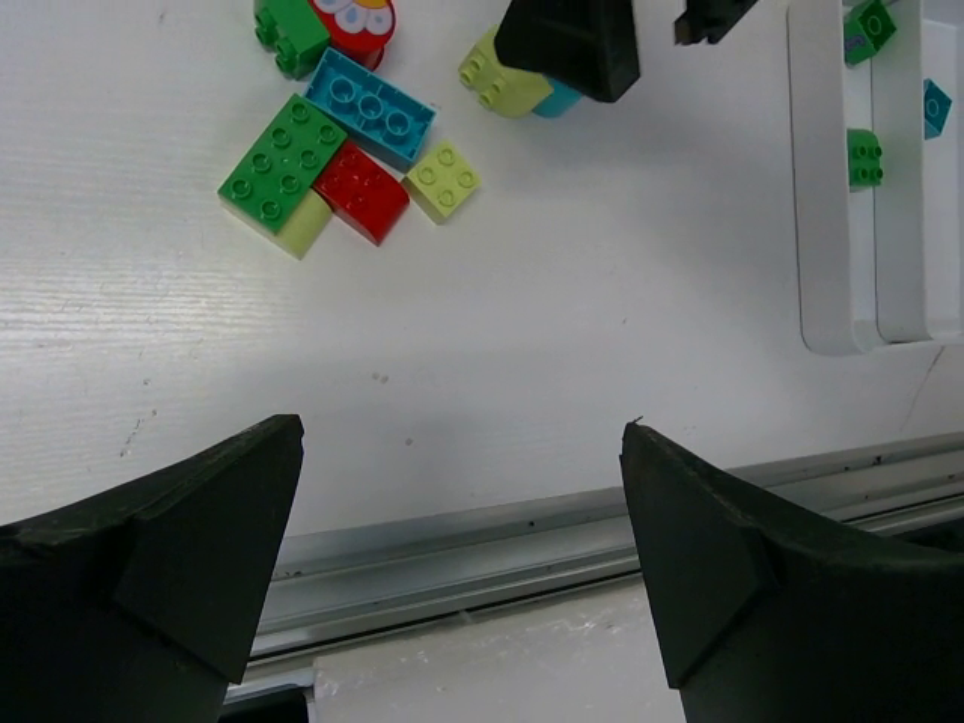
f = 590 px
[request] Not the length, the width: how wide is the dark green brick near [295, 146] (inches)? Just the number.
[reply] 1.3
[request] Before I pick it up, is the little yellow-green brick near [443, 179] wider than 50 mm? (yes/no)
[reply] no
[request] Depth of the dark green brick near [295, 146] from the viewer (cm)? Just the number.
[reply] 28.8
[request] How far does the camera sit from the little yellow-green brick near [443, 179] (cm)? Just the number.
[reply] 32.5
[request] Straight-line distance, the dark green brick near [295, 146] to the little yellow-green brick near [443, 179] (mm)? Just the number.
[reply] 79
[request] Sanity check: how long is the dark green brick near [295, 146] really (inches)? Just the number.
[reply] 2.5
